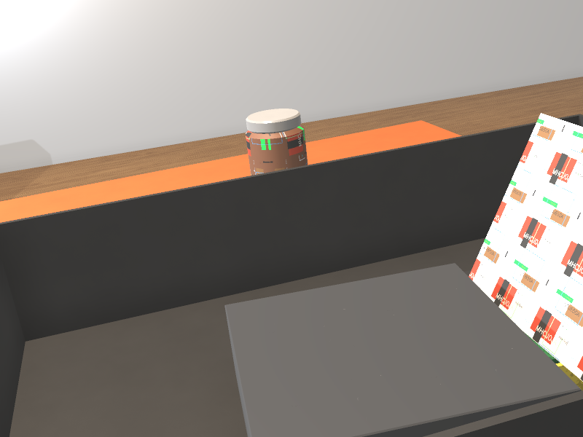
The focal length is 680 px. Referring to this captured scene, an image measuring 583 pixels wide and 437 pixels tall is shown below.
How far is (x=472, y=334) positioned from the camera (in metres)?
0.443

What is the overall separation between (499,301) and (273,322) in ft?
0.582

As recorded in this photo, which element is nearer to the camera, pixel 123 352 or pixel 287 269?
pixel 123 352

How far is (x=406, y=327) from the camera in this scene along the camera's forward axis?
0.460 m

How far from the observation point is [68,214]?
1.981ft

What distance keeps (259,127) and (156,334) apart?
0.287 metres

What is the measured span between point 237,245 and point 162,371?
150mm

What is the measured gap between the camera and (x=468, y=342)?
43.5 centimetres

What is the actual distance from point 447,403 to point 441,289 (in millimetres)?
135

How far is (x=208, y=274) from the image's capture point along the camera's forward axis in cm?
66.0

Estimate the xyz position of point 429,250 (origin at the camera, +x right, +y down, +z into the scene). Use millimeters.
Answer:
(147, 34, 721)

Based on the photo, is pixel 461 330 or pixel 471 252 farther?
pixel 471 252

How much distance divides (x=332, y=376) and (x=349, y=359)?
0.068 ft

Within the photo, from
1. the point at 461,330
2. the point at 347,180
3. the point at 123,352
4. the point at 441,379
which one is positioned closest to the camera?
the point at 441,379

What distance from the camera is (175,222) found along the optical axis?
2.079ft

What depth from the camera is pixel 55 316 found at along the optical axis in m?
0.631

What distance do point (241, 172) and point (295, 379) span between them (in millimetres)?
670

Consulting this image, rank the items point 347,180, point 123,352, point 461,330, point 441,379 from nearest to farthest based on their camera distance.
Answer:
point 441,379 → point 461,330 → point 123,352 → point 347,180

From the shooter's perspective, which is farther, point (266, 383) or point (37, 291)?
point (37, 291)

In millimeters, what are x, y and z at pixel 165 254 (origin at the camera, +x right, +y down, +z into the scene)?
(-120, 34, 641)

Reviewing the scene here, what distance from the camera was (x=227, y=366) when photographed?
55.7 centimetres

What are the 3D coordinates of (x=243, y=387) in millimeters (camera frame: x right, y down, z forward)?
(-30, 104, 415)

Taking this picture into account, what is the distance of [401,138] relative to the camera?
1149mm
